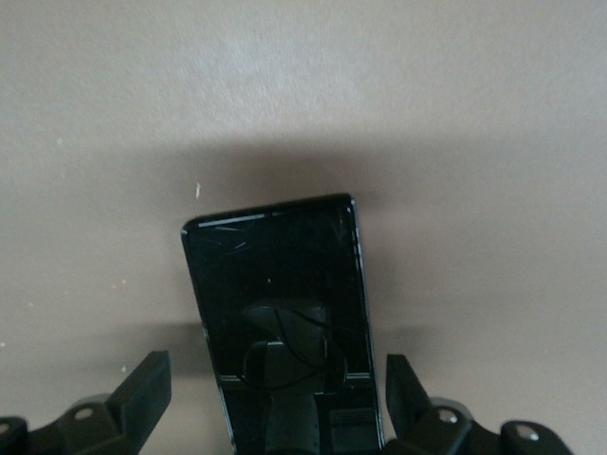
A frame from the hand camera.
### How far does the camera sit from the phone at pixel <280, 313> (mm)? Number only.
143

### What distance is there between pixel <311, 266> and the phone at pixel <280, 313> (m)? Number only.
0.023

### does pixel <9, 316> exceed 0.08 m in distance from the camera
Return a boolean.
true

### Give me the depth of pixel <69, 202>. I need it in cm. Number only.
14.8

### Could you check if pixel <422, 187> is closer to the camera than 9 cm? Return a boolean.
false

